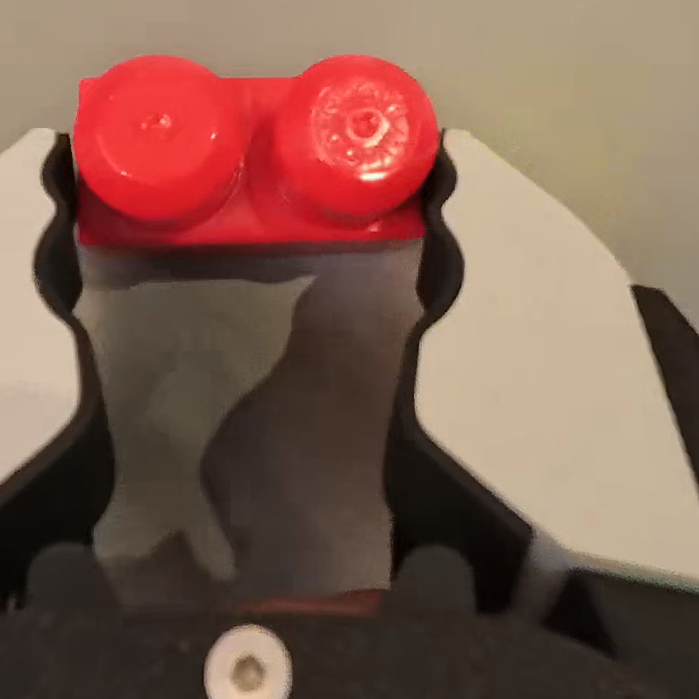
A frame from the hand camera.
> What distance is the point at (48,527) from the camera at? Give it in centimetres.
7.2
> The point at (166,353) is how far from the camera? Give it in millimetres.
146
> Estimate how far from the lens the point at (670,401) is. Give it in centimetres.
8.3
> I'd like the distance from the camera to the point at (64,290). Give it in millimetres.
95
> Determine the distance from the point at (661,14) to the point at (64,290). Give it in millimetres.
145
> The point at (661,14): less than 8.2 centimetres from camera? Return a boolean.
false
